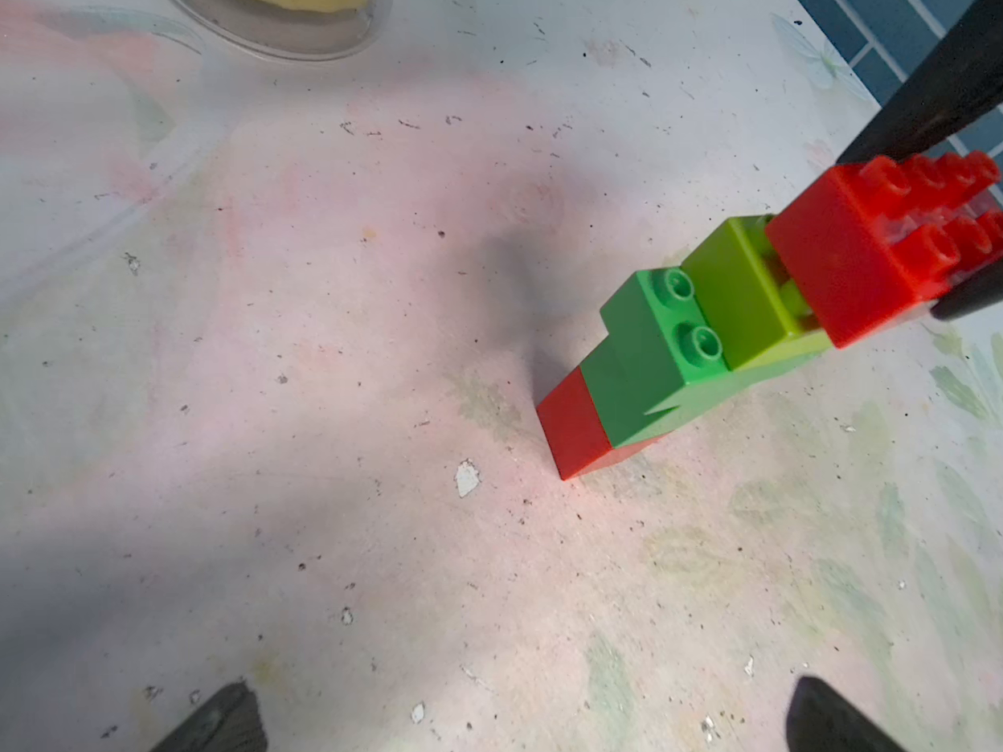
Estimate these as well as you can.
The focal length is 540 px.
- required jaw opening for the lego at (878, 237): 1.1 inches.
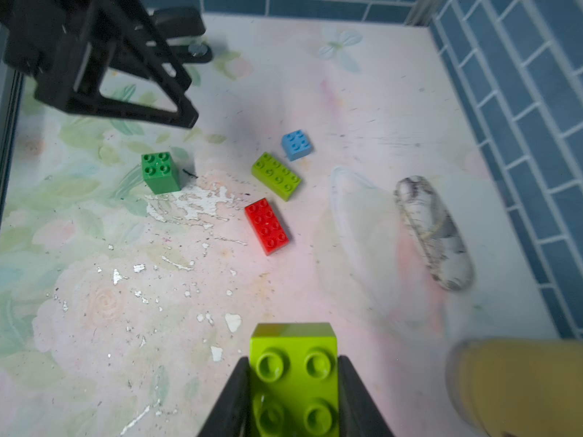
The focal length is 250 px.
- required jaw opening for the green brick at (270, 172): 1.4 inches.
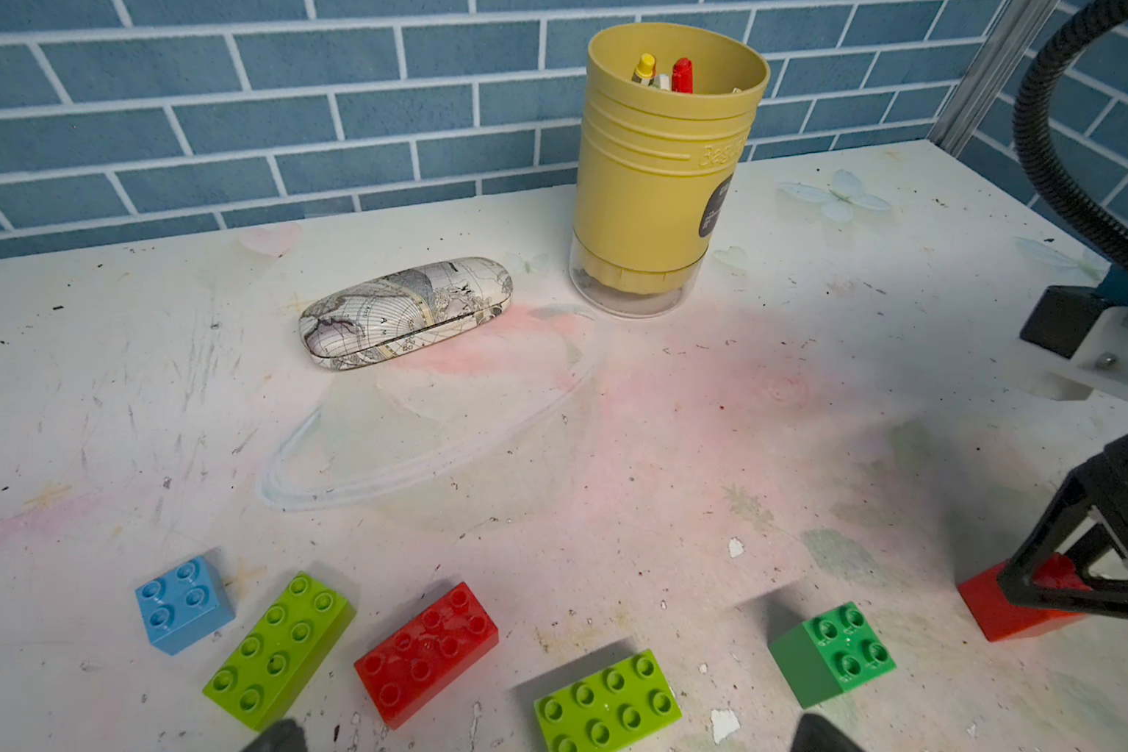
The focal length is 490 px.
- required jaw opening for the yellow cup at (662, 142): 4.0 inches.
